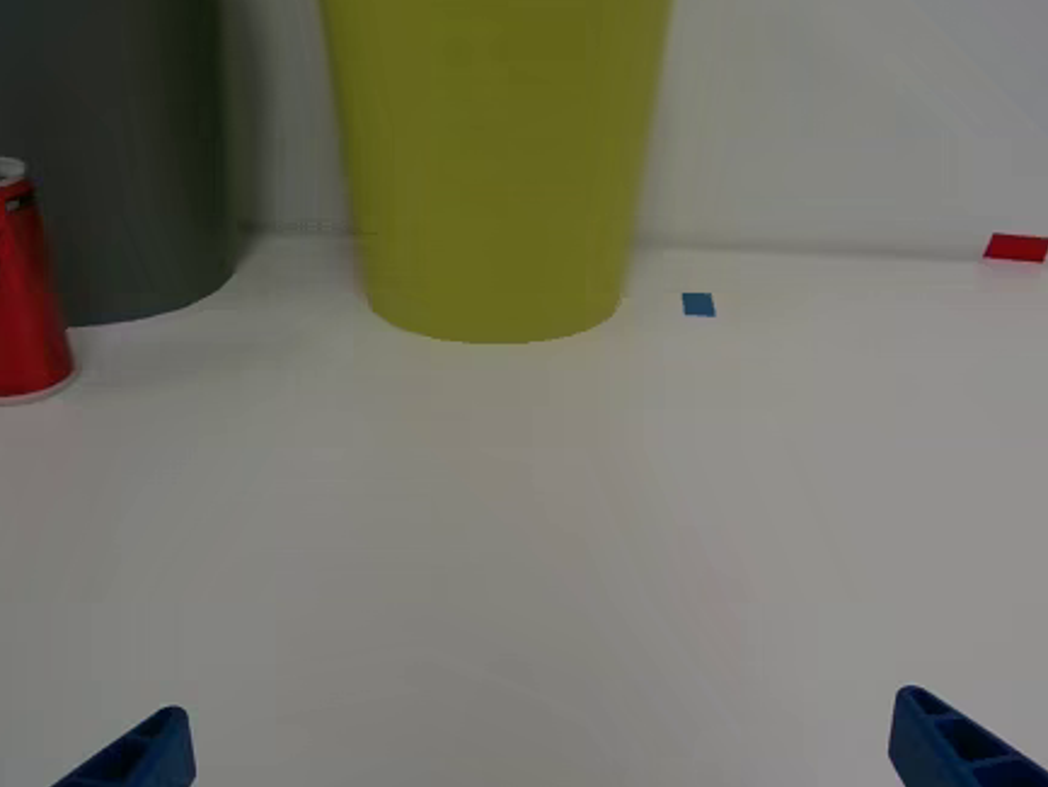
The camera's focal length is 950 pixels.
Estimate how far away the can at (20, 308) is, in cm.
44.3
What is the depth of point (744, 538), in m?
0.383
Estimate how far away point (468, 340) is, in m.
0.535
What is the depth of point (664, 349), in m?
0.536
